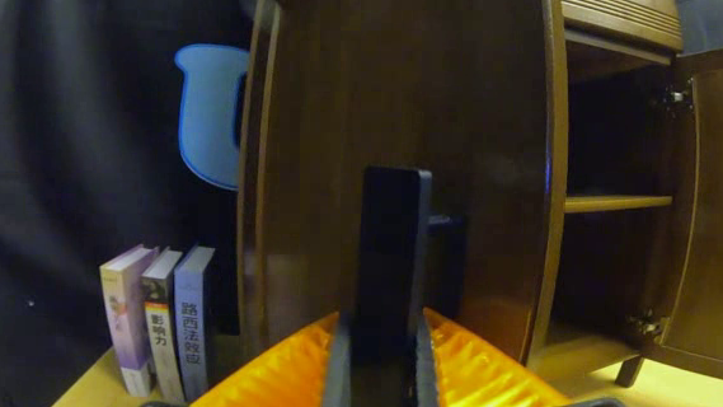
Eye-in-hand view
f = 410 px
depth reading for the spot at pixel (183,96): 715 mm
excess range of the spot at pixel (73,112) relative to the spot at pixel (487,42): 502 mm
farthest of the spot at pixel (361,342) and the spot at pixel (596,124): the spot at pixel (596,124)
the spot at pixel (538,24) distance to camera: 121 mm
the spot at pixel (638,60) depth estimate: 434 mm
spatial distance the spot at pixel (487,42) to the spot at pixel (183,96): 717 mm
